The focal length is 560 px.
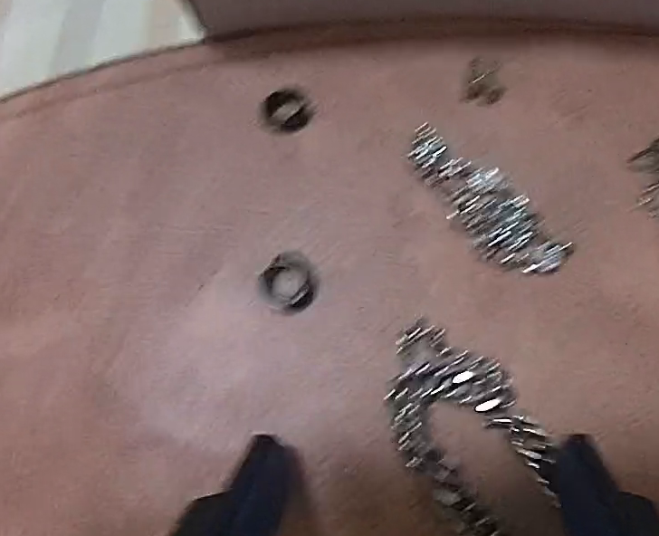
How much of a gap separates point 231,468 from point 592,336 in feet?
0.317

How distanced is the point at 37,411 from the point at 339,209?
0.103 metres

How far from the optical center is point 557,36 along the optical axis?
16.0 centimetres

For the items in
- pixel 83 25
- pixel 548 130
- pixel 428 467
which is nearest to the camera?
pixel 428 467

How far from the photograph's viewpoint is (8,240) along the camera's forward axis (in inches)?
6.23

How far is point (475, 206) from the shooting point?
5.65 inches

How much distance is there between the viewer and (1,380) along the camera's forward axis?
143mm

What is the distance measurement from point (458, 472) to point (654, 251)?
81 millimetres

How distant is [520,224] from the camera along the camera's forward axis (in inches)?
5.53

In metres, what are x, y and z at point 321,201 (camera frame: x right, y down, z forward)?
(-0.002, -0.018, 0.149)

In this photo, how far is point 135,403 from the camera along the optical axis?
13.7cm

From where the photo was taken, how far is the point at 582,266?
0.135 m

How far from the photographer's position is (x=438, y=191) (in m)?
0.146

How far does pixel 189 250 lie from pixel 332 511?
7.7cm

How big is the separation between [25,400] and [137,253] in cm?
5.4

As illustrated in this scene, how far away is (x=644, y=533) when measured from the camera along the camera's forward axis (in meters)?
0.073

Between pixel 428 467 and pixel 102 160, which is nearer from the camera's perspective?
pixel 428 467

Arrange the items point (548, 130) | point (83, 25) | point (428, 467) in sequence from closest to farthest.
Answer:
1. point (428, 467)
2. point (548, 130)
3. point (83, 25)

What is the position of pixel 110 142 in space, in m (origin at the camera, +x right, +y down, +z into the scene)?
(-0.070, -0.040, 0.164)

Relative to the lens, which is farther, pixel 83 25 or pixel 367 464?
pixel 83 25

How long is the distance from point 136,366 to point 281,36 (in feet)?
0.362

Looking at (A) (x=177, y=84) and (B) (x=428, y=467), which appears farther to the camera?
(A) (x=177, y=84)

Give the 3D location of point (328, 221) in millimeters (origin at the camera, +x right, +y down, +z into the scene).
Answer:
(0, -12, 147)
